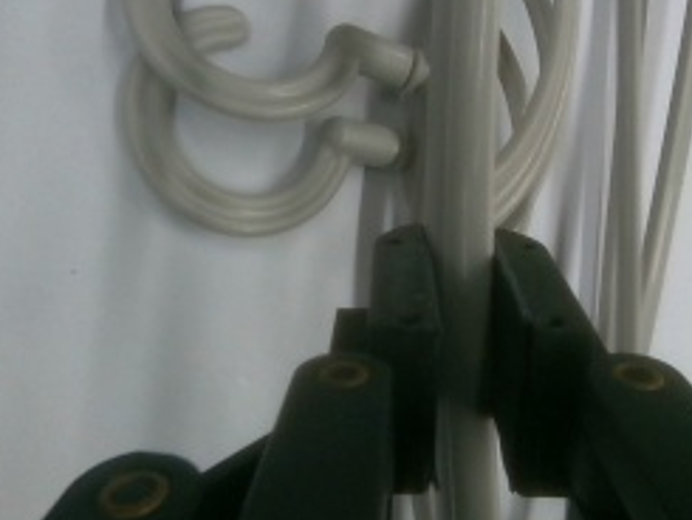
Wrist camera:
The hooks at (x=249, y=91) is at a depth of 16.0 cm.
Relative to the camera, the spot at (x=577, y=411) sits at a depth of 7.3 cm.
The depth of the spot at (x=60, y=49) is 15.7 cm.
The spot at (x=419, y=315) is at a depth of 7.8 cm.
